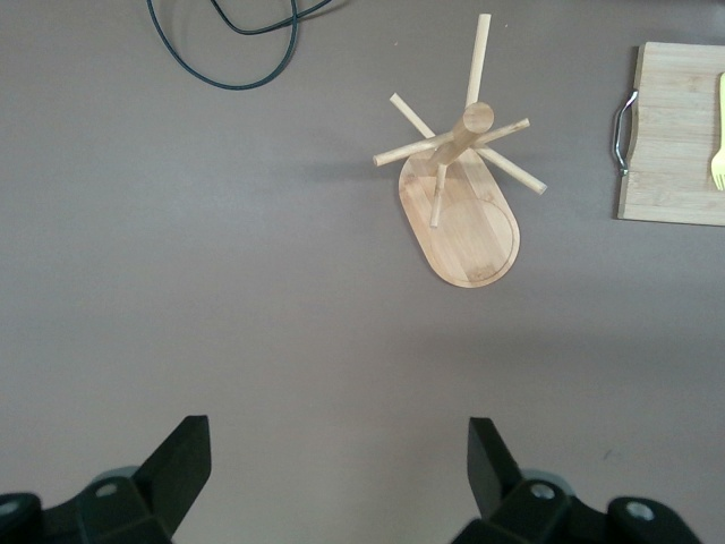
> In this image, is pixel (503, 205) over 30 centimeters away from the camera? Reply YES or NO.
YES
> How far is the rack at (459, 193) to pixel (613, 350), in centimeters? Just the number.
33.3
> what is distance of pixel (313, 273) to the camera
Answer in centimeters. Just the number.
65.4
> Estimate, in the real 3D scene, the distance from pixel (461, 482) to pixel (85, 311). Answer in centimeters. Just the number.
63.9
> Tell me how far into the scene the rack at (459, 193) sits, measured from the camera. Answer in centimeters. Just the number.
62.7
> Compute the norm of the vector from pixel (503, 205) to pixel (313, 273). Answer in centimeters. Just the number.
29.3
